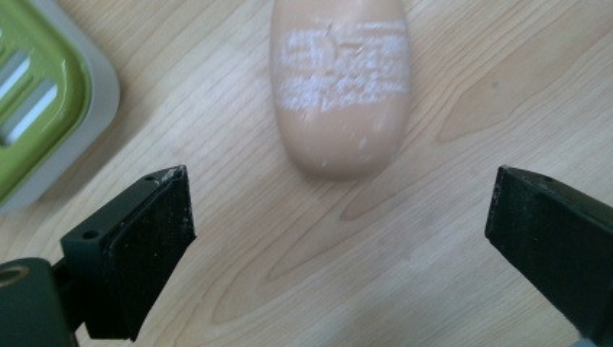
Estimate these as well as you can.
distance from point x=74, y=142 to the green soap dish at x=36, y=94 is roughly 0.039m
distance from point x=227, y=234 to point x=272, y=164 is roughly 0.044m
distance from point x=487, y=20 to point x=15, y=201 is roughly 0.228m
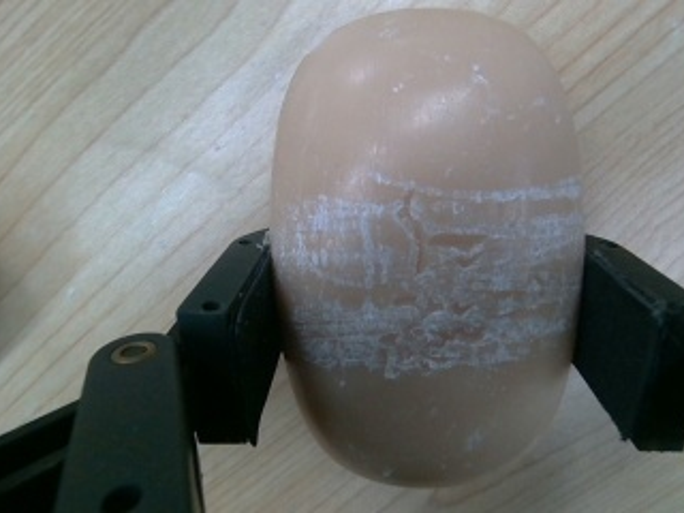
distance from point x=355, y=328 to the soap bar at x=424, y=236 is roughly 0.017m
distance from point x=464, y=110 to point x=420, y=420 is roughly 0.047m
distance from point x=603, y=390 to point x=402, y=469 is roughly 0.036m
